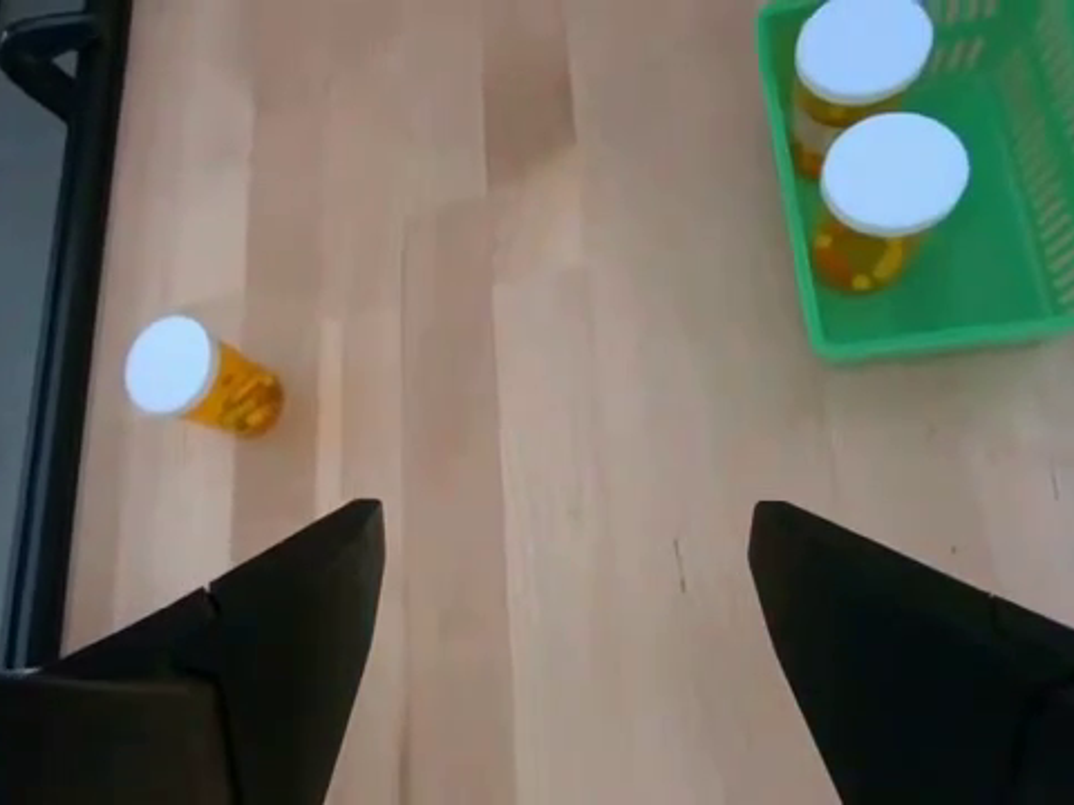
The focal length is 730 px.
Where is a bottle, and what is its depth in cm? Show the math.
Pixel: (191, 379)
Opposite edges: (127, 356), (282, 391)
Size in the image = √((282 - 127)² + (391 - 356)²) = 159 px
True size ≈ 7.5 cm
Distance = focal length · true size / size in the image = 730 · 7.5 / 159 = 34.4 cm
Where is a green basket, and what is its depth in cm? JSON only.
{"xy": [1050, 260], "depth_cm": 28.7}
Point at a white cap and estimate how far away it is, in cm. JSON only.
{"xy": [898, 159], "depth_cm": 25.3}
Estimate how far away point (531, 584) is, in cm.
31.5
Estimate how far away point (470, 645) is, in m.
0.32
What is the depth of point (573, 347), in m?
0.34
